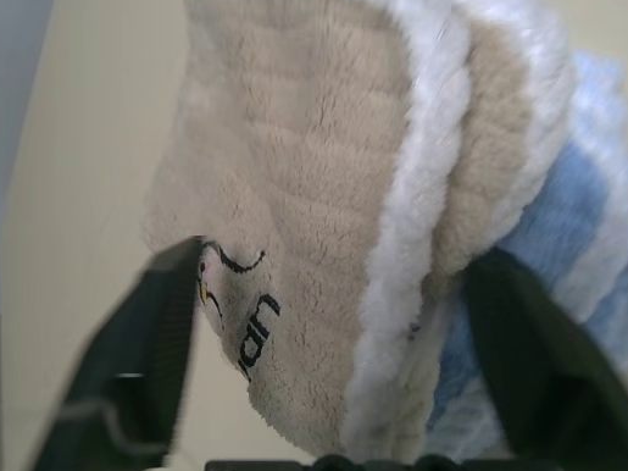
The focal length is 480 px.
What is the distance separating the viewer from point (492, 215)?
102 mm

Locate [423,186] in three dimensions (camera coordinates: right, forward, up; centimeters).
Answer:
(2.2, 9.6, 1.0)

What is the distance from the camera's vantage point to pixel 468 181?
101 mm

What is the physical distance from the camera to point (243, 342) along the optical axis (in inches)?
5.19

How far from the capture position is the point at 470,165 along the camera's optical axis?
0.101 m

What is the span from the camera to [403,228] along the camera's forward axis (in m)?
0.096

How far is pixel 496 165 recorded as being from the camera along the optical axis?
99mm

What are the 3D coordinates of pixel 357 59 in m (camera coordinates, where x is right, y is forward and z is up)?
(0.009, 0.103, 0.038)

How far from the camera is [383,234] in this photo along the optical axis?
98 mm

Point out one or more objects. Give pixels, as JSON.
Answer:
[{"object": "folded towel", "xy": [320, 199]}, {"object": "blue towel", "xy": [588, 237]}]

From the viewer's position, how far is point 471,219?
10.3 centimetres
